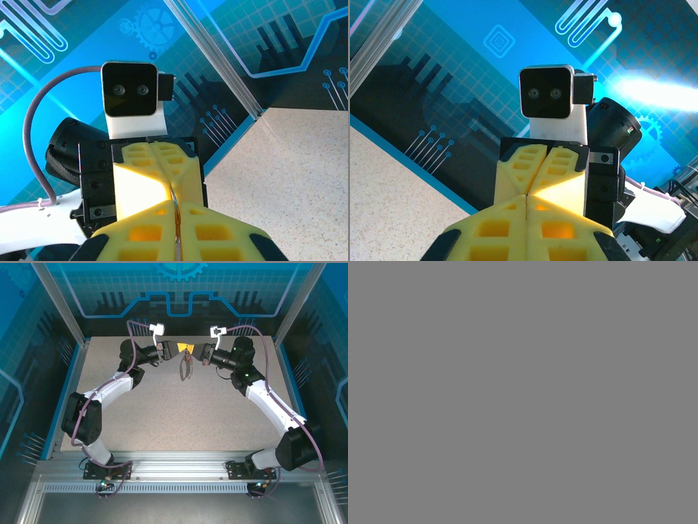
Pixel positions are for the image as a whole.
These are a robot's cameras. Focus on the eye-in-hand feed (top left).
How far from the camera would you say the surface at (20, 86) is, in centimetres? About 61.4 cm.
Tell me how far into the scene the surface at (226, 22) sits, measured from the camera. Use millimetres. The depth is 641 mm.
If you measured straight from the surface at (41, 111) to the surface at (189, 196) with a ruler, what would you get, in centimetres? About 68.2 cm apart.
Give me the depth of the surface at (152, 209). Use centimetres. Around 8.1 cm.
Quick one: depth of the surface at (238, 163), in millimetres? Looks like 694 mm.
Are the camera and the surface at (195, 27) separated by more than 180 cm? No
